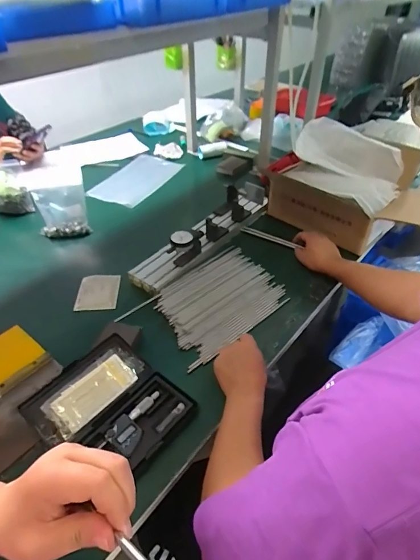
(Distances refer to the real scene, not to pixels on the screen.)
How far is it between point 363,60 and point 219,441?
1.916 meters

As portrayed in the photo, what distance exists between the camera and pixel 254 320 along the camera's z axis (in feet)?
2.444

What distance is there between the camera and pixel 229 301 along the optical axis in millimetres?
783

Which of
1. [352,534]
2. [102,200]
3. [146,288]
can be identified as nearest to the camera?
[352,534]

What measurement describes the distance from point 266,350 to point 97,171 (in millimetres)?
810

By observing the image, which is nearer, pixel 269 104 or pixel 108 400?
pixel 108 400

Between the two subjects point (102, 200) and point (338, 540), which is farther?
point (102, 200)

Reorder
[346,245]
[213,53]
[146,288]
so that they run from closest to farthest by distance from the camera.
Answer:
[146,288]
[346,245]
[213,53]

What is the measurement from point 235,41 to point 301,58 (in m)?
0.262

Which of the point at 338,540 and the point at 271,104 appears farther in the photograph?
the point at 271,104

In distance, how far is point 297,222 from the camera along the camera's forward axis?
0.972 m

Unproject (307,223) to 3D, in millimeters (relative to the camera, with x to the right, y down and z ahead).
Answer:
(255, -147, 955)

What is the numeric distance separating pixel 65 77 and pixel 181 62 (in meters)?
0.376

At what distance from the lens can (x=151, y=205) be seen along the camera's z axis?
110.7 cm

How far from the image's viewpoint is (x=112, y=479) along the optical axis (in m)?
0.239

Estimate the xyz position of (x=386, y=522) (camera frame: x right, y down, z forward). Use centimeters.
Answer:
(10.0, 13.7, 20.5)

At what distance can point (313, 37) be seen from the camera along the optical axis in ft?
3.515

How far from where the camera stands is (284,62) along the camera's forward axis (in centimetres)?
104.1

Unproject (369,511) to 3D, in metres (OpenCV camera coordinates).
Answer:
(0.093, 0.135, 0.212)

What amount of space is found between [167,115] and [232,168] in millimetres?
584

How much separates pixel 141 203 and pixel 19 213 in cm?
32.9

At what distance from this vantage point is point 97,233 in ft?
3.207

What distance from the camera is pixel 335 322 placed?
4.225 ft
